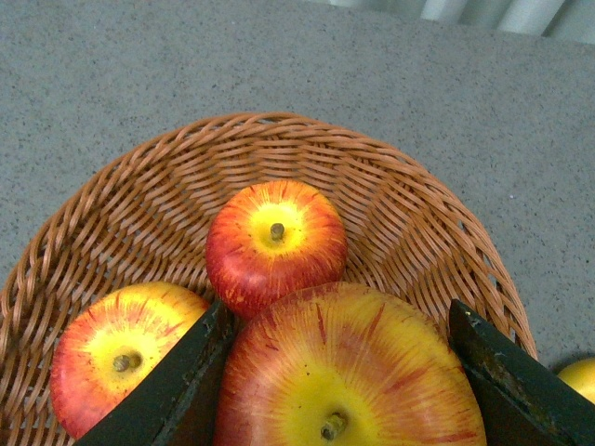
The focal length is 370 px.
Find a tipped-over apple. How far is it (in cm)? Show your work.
Pixel: (275, 239)
Endpoints: (207, 270), (337, 213)
Size in the image = √((337 - 207)² + (270 - 213)²) = 142 px
Physical size ≈ 6.6 cm
Depth = focal length × physical size / size in the image = 370 × 6.6 / 142 = 17.2 cm
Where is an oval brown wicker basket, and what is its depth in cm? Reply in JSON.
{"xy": [135, 225], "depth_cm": 20.9}
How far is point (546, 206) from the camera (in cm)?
28.0
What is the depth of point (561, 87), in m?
0.344
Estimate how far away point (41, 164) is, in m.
0.269
